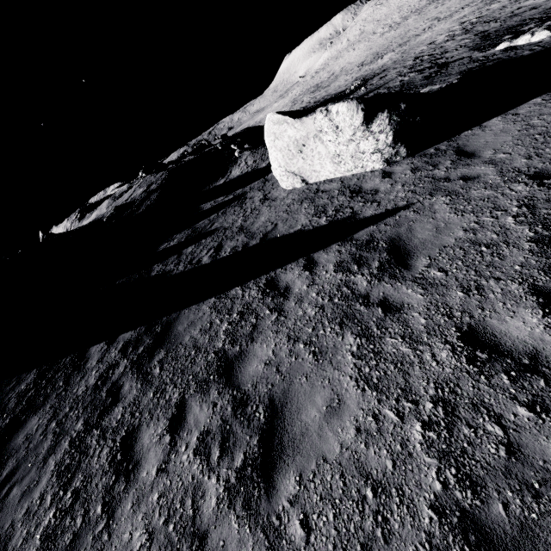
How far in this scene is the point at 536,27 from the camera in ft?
40.6

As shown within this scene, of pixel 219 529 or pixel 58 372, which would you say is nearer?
pixel 219 529

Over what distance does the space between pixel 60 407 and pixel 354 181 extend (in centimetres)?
1006

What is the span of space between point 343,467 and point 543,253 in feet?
13.8

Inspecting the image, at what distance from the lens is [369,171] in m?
8.95

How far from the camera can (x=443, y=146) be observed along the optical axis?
26.3ft

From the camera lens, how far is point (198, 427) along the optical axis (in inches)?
177

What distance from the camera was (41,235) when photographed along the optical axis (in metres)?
60.6

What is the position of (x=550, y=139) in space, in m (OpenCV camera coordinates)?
(6.06, -3.01, 6.07)

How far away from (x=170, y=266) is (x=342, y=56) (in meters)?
76.3

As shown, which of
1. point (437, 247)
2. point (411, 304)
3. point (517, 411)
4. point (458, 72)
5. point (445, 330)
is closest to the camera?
point (517, 411)

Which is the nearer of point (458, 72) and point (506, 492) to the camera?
point (506, 492)

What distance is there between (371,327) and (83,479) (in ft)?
18.1

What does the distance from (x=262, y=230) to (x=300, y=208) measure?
4.75 feet

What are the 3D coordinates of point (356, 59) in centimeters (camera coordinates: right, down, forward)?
(1476, -3912, 4997)

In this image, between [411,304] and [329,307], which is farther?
[329,307]

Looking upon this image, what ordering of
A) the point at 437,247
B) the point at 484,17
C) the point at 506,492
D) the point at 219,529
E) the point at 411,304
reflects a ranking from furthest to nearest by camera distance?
the point at 484,17, the point at 437,247, the point at 411,304, the point at 219,529, the point at 506,492

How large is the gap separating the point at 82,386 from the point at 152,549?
457 centimetres

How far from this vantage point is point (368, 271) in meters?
5.46

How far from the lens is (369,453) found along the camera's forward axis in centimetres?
322

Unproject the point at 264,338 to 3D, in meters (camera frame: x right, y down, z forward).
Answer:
(-0.21, 1.23, 5.35)

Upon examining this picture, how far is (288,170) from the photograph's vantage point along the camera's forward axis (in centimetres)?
1031

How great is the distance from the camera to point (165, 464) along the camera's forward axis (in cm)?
427
